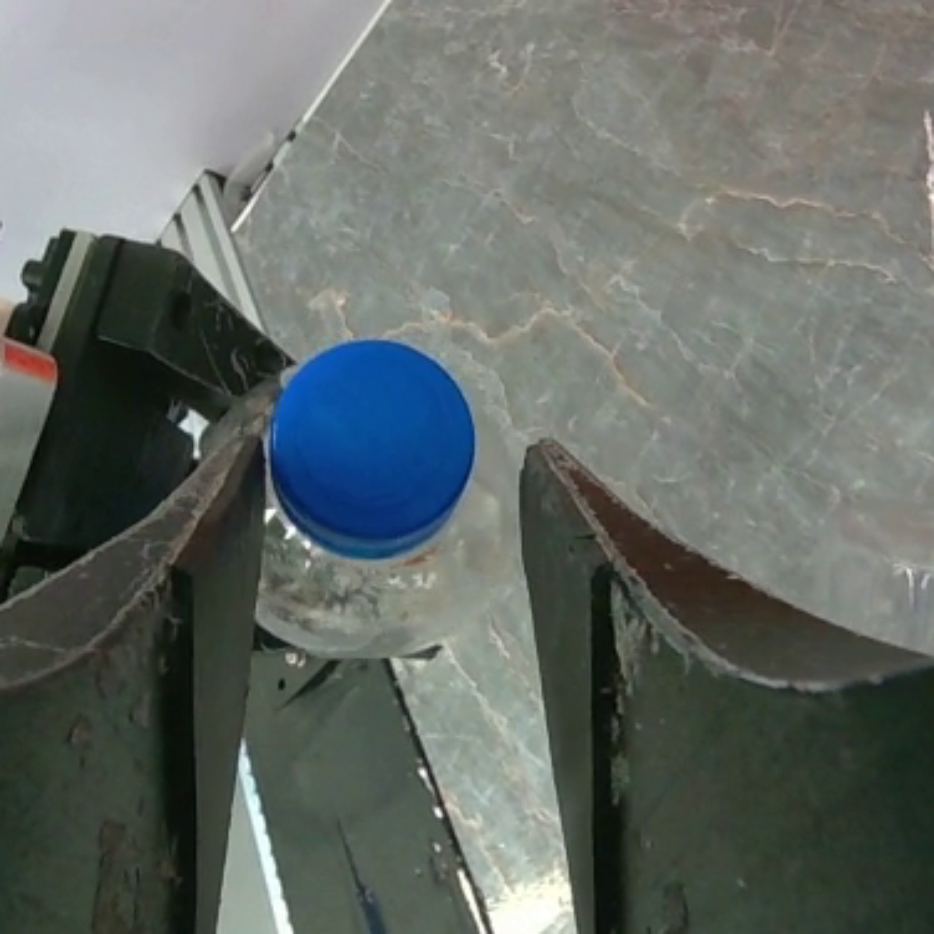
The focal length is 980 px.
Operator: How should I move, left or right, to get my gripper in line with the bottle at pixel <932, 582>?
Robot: right
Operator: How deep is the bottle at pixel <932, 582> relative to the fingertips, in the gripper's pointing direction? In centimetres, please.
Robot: approximately 4.8 centimetres
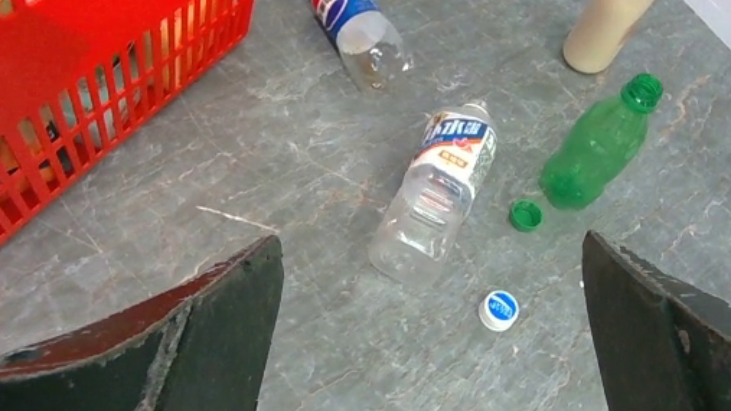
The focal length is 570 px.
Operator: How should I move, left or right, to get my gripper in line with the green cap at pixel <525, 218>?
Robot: right
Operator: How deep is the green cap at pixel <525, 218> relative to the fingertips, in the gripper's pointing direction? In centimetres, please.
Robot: approximately 23.8 centimetres
